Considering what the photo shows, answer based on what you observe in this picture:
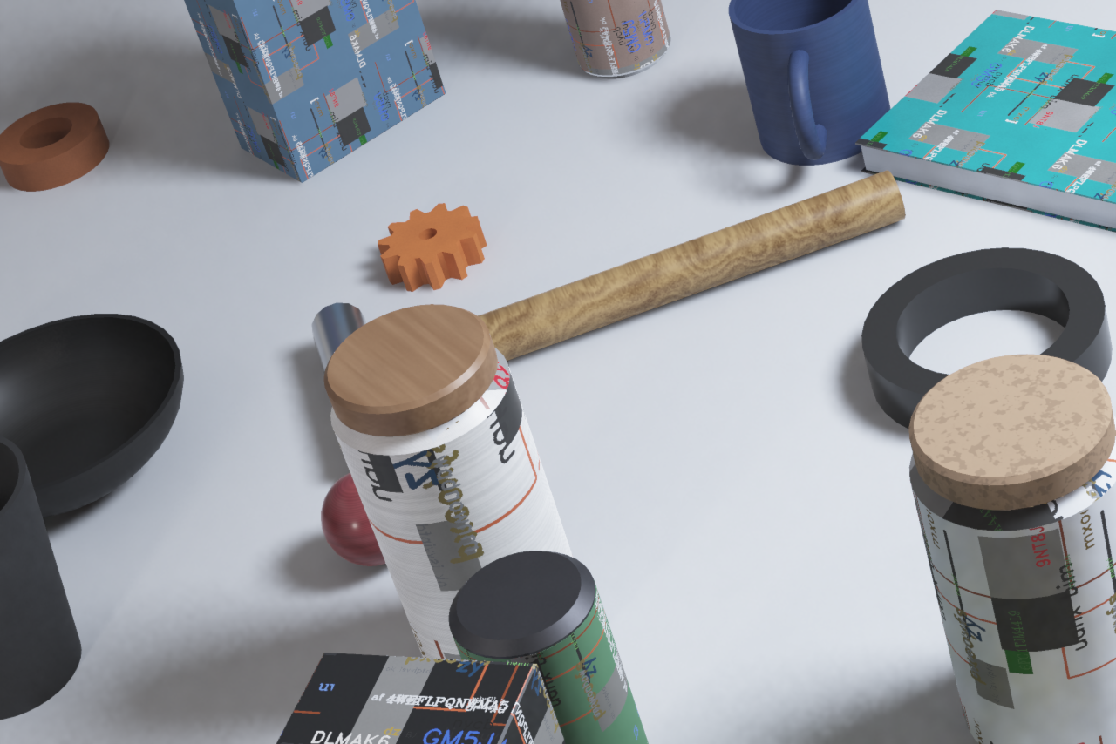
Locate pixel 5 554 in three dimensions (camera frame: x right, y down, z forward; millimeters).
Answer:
(-230, 76, 1095)

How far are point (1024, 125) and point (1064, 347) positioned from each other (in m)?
0.186

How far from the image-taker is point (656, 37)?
1433mm

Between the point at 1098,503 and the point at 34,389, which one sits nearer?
the point at 1098,503

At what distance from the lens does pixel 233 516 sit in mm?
1218

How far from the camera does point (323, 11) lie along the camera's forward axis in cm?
140.7

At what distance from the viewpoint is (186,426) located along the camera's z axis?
128.5cm

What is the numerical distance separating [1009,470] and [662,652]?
232 millimetres

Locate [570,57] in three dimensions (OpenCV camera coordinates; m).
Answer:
(0.007, -0.177, 1.474)

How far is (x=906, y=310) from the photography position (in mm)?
1174

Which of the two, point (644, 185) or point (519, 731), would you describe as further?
point (644, 185)

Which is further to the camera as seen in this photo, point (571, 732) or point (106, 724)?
point (106, 724)

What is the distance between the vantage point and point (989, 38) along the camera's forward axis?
1.344 meters

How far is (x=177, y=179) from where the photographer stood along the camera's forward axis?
1.477 metres

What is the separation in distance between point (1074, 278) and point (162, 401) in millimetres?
441

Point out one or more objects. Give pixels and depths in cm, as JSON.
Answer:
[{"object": "mug", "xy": [810, 76], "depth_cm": 129.3}]

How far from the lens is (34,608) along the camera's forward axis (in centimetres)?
112.0

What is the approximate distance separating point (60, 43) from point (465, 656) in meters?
0.846
